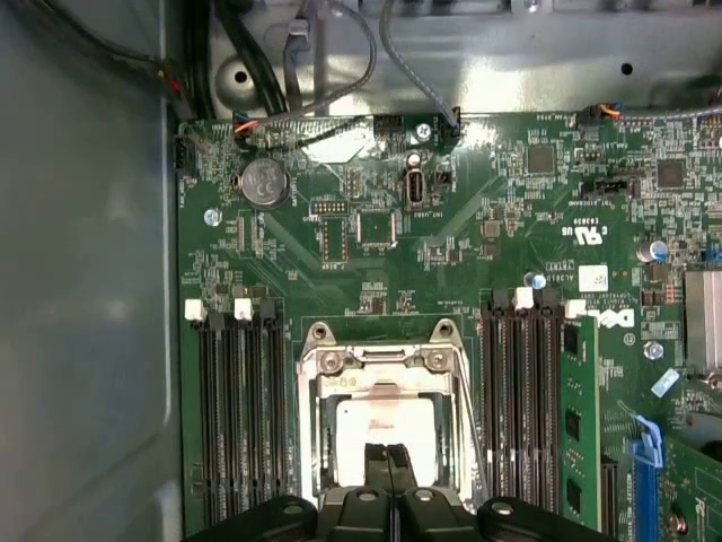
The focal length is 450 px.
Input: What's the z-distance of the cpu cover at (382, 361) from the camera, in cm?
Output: Around 19 cm.
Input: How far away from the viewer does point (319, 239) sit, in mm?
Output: Somewhere near 198 mm.
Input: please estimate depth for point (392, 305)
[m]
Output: Somewhere near 0.20 m.
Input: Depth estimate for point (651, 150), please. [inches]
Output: Looks like 8 in.
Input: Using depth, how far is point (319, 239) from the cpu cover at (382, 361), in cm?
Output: Roughly 6 cm.
